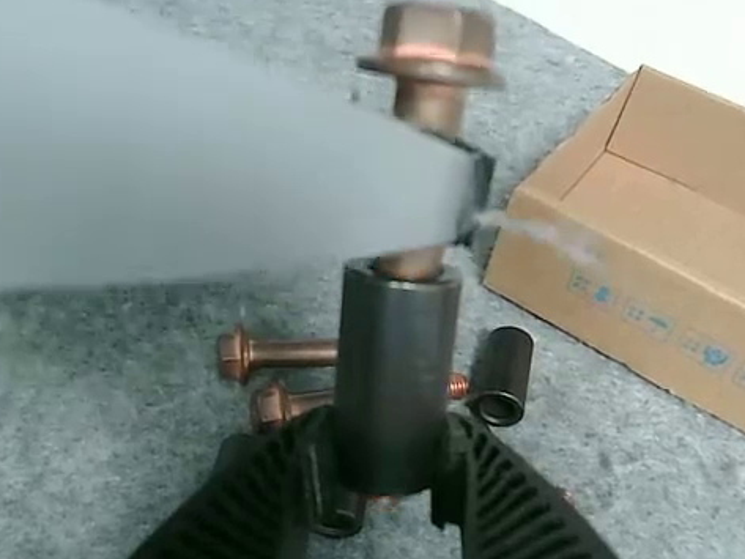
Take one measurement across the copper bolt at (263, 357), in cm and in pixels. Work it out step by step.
True size ≈ 3.4 cm
Opposite edges: (218, 350), (321, 366)
Size in the image = √((321 - 218)² + (366 - 350)²) = 104 px
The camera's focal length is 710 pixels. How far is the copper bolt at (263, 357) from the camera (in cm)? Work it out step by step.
Distance from the camera = focal length · true size / size in the image = 710 · 3.4 / 104 = 23.2 cm
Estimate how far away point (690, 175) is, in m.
0.364
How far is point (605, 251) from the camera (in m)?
0.244
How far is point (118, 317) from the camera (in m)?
0.247
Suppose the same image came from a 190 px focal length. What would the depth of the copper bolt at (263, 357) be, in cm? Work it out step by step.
Distance from the camera = focal length · true size / size in the image = 190 · 3.4 / 104 = 6.2 cm
